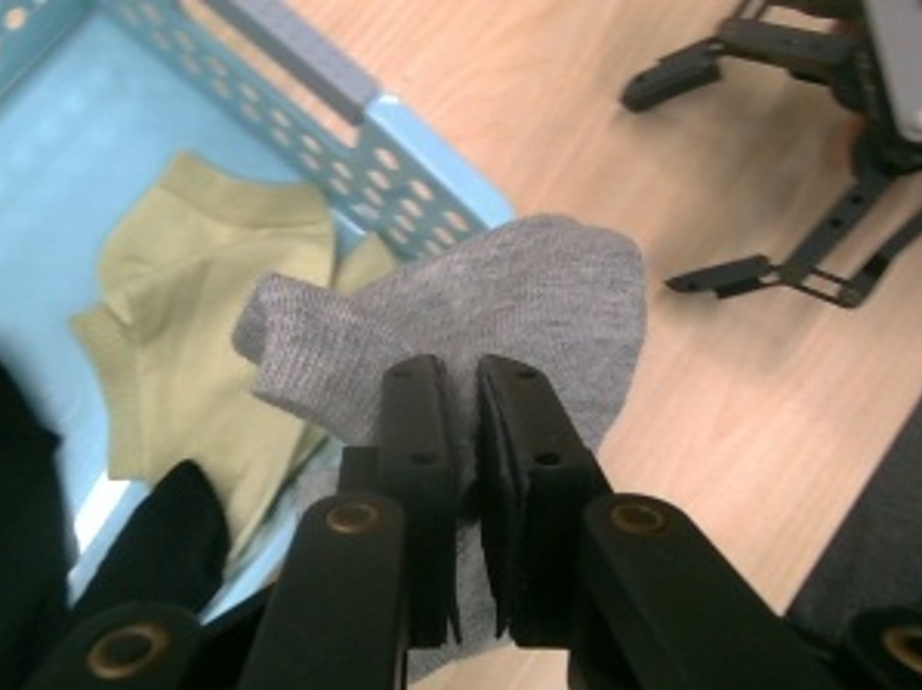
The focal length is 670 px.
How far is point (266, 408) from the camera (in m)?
0.256
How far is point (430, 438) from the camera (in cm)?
8.4
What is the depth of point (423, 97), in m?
0.291
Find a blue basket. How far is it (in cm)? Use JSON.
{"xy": [359, 130], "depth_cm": 21.4}
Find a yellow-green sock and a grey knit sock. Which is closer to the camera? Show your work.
Yellow-green sock: at (189, 294), depth: about 25.4 cm
Grey knit sock: at (482, 318), depth: about 13.7 cm
Depths: 13.7 < 25.4
Closer: grey knit sock
